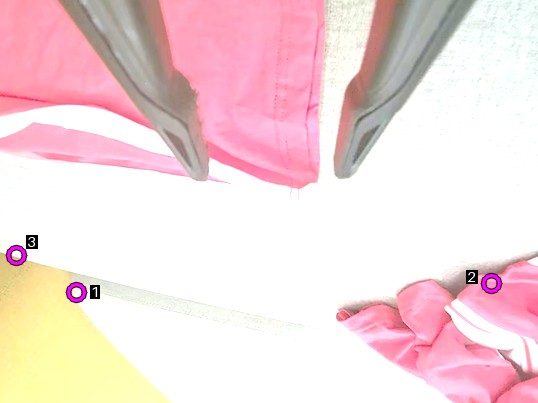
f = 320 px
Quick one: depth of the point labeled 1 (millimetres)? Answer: 659
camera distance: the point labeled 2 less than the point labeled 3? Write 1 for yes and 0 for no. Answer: 1
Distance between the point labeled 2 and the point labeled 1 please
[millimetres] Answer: 724
